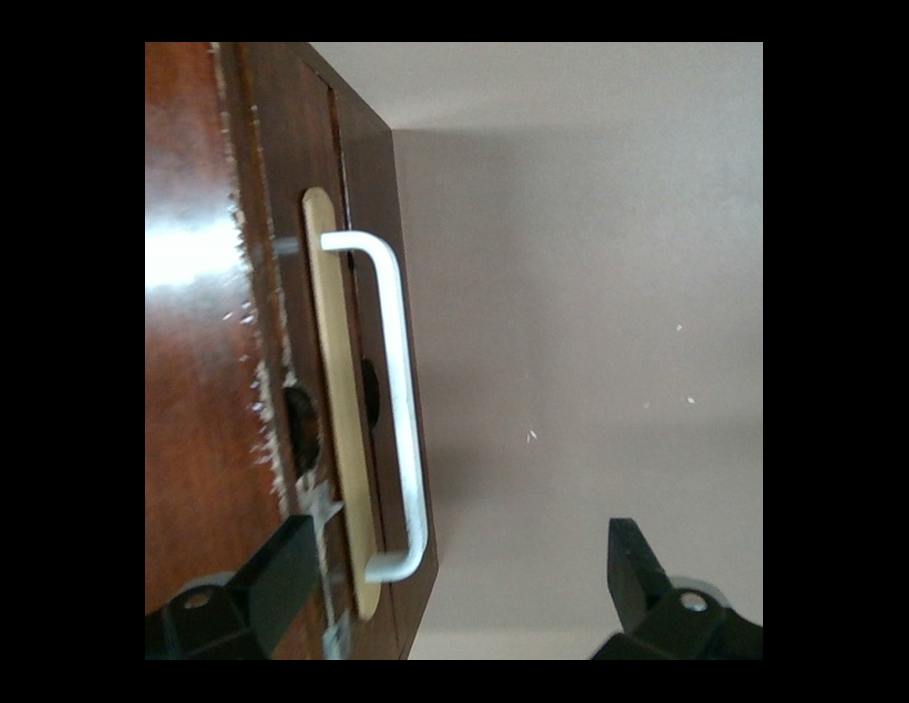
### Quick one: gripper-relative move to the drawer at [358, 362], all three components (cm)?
6 centimeters to the left, then 5 centimeters up, then 9 centimeters forward

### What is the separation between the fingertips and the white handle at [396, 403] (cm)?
8 centimeters

